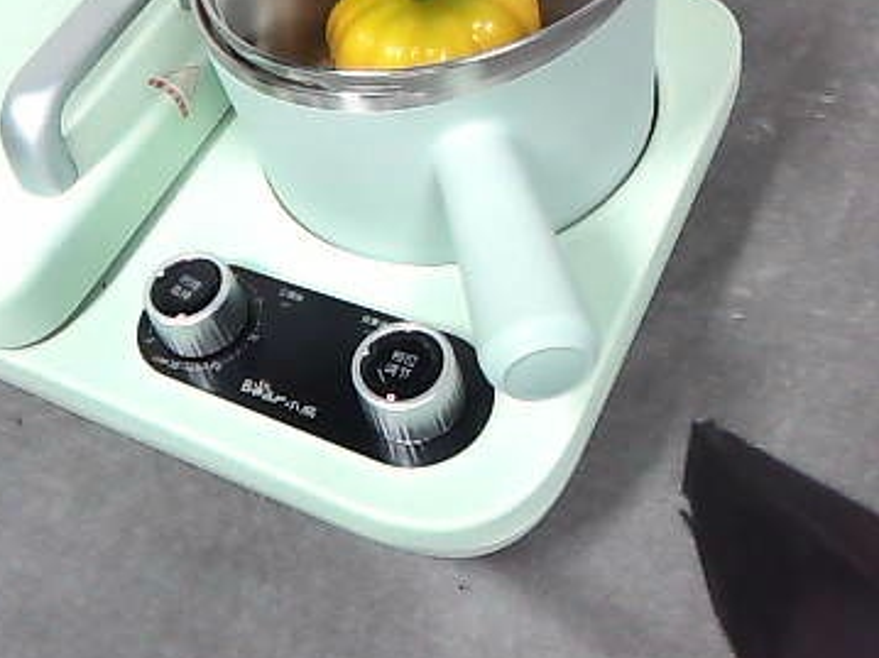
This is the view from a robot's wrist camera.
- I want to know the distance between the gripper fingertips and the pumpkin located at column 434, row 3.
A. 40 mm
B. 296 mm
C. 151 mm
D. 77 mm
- B.
